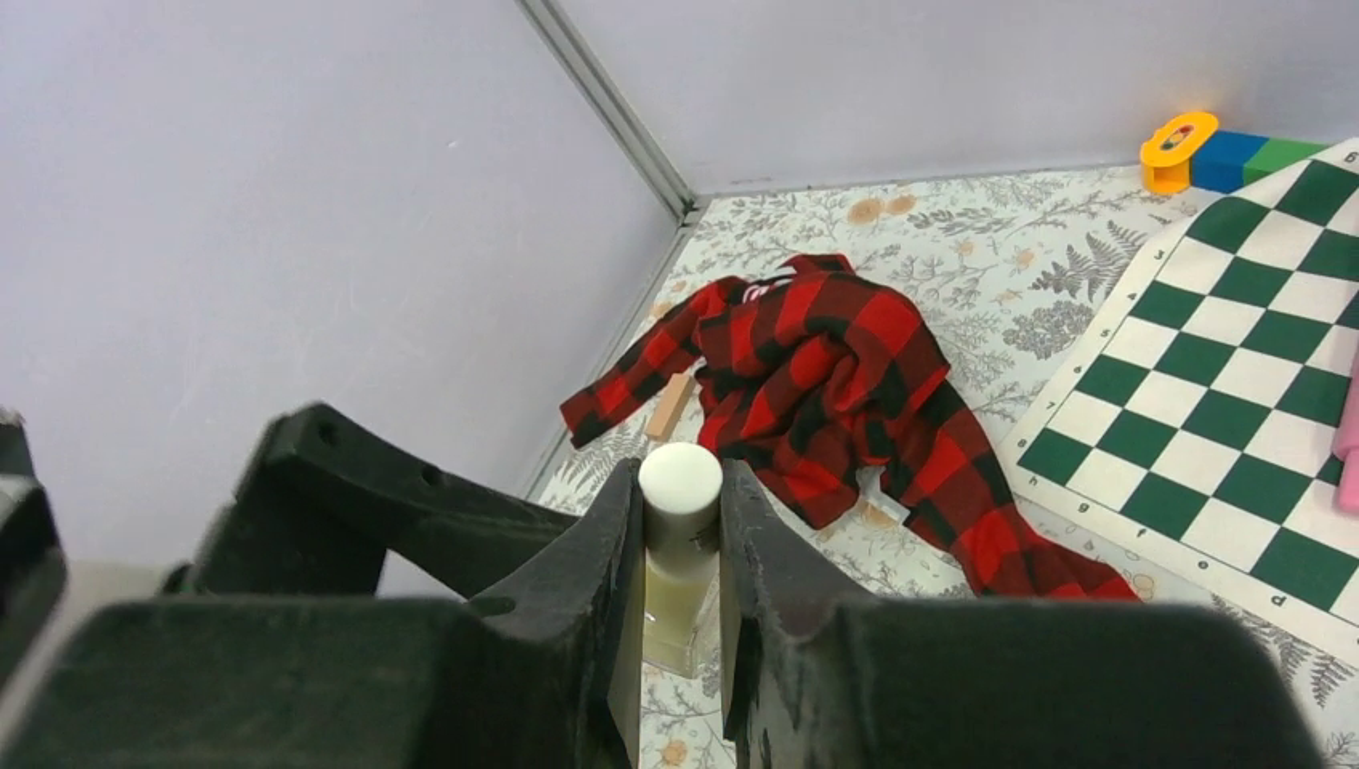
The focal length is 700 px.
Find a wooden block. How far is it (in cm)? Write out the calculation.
Position in the image: (677, 391)
Endpoints: (654, 439), (684, 374)
Span in pixels = √((684 - 654)² + (439 - 374)²) = 72 px
True span ≈ 7.7 cm
Depth = focal length × true span / span in pixels = 700 × 7.7 / 72 = 74.9 cm
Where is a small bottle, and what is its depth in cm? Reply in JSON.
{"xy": [681, 468], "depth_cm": 12.8}
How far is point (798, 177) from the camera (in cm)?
84.8
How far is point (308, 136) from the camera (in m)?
0.635
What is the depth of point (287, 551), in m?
0.189
